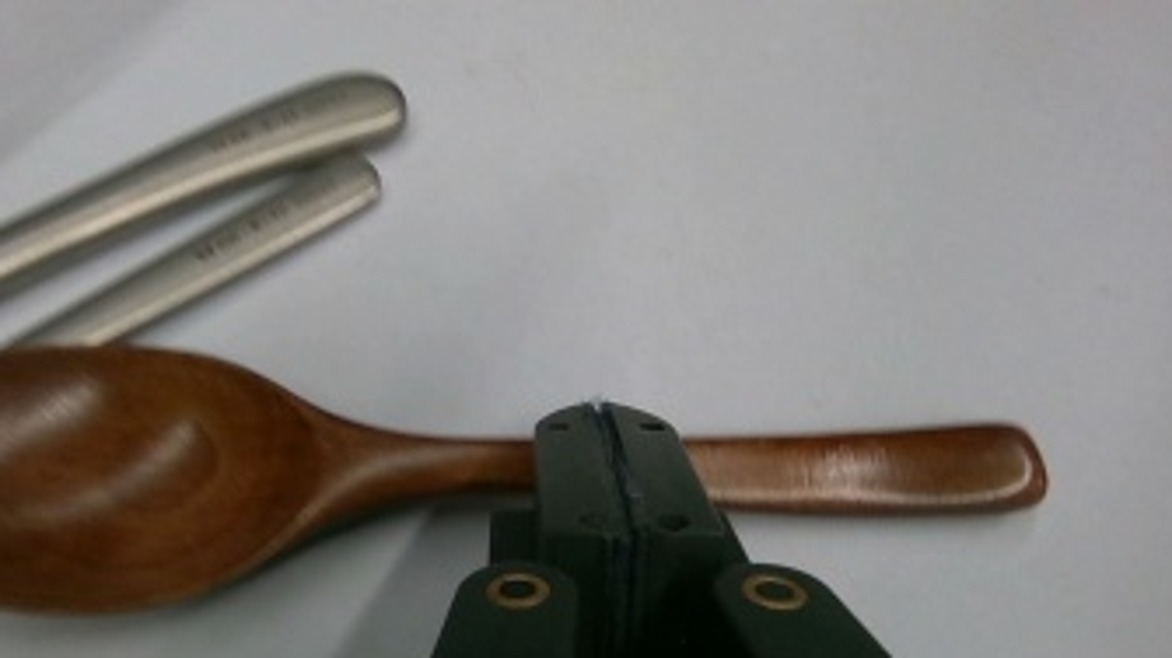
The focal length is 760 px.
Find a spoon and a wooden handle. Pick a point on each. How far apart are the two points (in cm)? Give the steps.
Spoon: at (54, 481), depth ≈ 10.5 cm
Wooden handle: at (925, 470), depth ≈ 12.5 cm
Difference in the image plane ≈ 13.1 cm
Depth difference = 12.5 - 10.5 = 2.0 cm
Straight-line distance = sqrt(difference in the image plane^2 + depth difference^2) = sqrt(13.1^2 + 2.0^2) = 13.3 cm
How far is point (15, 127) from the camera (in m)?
0.152
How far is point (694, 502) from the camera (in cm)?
8.3
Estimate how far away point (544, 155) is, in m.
0.160
